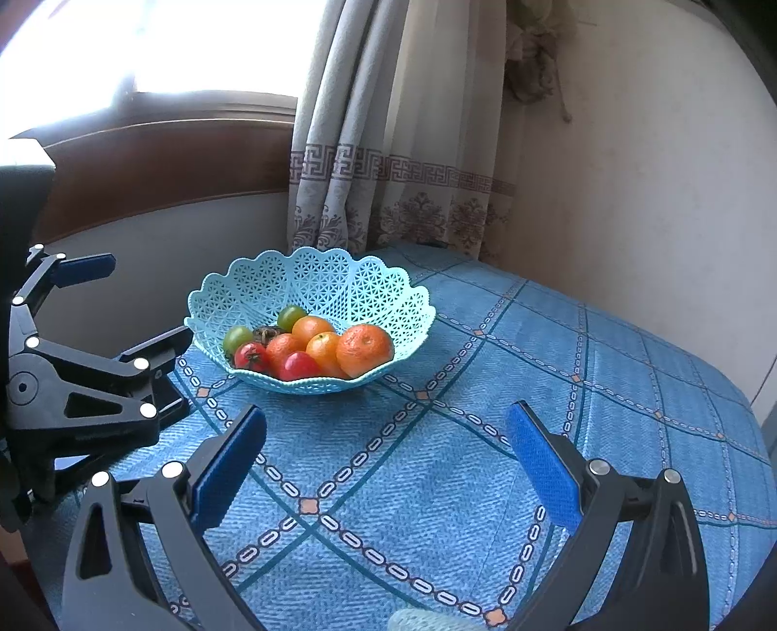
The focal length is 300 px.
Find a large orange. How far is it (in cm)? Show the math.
Pixel: (365, 347)
Edge pixels: (337, 360), (388, 334)
Span in pixels = √((388 − 337)² + (360 − 334)²) = 57 px
True span ≈ 3.8 cm
Distance from the camera = focal length × true span ÷ span in pixels = 300 × 3.8 ÷ 57 = 20.0 cm
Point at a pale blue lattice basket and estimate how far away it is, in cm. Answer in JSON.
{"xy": [344, 290], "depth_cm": 33.4}
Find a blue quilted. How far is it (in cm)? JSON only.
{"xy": [381, 498], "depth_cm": 15.7}
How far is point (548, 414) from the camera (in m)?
0.232
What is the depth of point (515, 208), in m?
1.047
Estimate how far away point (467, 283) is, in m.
0.445
